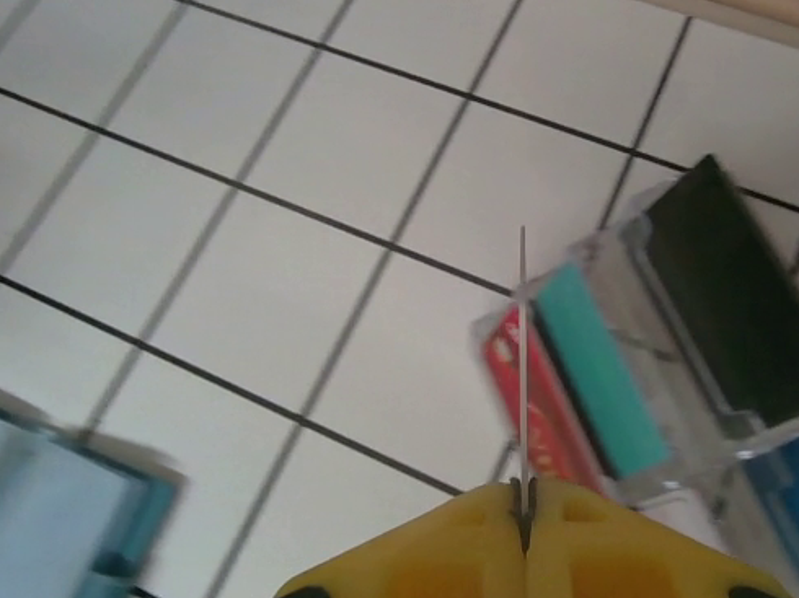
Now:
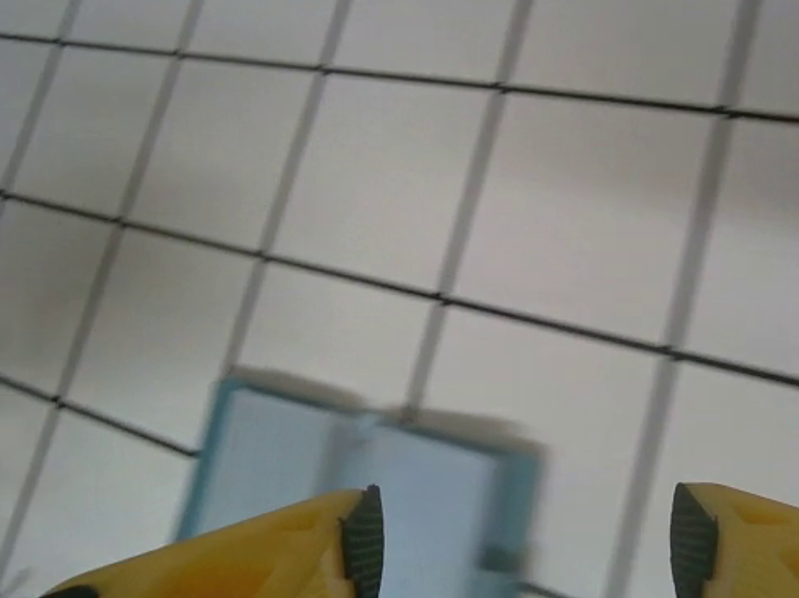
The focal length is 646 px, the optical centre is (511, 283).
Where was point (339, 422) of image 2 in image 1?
[17, 433]
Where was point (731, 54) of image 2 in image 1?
[406, 203]
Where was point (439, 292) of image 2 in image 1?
[139, 339]
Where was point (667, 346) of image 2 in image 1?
[301, 415]
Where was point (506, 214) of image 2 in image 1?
[210, 286]
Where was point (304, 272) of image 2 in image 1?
[28, 298]
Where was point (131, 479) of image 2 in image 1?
out of view
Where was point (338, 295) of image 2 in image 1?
[53, 324]
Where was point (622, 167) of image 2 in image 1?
[306, 269]
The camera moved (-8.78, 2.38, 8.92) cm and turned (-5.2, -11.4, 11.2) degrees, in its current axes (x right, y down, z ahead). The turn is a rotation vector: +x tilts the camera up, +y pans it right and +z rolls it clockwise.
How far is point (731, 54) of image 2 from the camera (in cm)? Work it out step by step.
Same point in image 1: (406, 203)
Lens distortion: small
Corrected for the turn = (406, 203) rotated by (5.2, 11.4, -11.2) degrees = (515, 154)
Disparity in x = 515 - 731 = -216 px
Pixels from centre = 515 - 511 = 4 px
Depth = (focal length * move right - pixels from centre * move ahead) / disparity = (646 * (-8.78) - 4 * 8.92) / (-216) = (-5671.88 - 35.68) / (-216) = -5707.56 / (-216) = 26.4 cm
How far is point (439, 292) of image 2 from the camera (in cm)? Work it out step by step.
Same point in image 1: (139, 339)
Lens distortion: small
Corrected for the turn = (139, 339) rotated by (5.2, 11.4, -11.2) degrees = (306, 331)
Disparity in x = 306 - 439 = -133 px
Pixels from centre = 306 - 511 = -205 px
Depth = (focal length * move right - pixels from centre * move ahead) / disparity = (646 * (-8.78) - (-205) * 8.92) / (-133) = (-5671.88 - (-1828.6)) / (-133) = -3843.28 / (-133) = 28.9 cm
